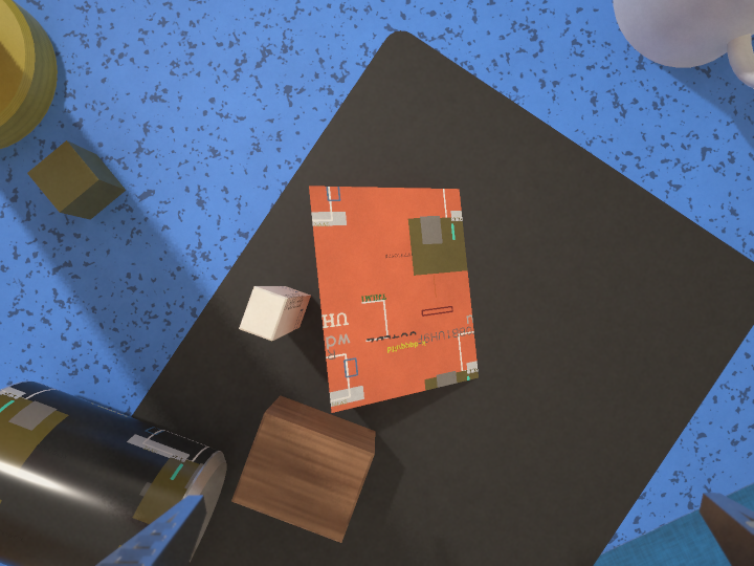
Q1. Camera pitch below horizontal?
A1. 89 deg

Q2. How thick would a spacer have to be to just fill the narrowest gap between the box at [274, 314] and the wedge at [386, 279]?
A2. 1.1 cm

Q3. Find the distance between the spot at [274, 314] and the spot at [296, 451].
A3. 7.4 cm

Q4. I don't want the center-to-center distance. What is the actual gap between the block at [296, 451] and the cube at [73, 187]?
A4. 14.5 cm

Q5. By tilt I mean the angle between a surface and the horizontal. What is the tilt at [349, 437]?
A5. 90 deg

